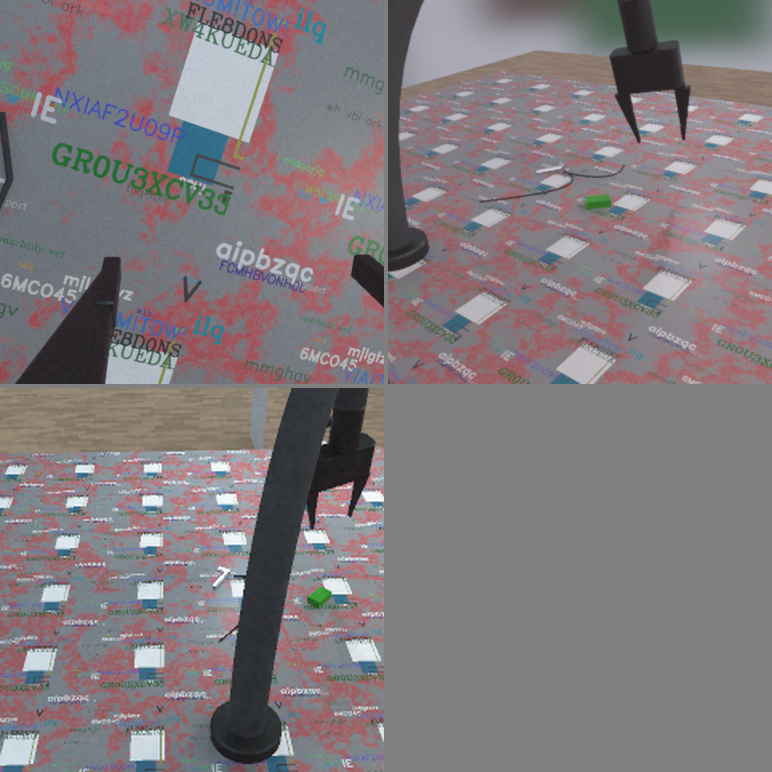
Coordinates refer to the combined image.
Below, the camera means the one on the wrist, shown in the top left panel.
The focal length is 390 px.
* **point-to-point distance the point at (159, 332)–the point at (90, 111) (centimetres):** 11.3
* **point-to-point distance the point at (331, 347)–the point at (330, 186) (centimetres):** 8.8
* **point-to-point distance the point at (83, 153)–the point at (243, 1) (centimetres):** 10.3
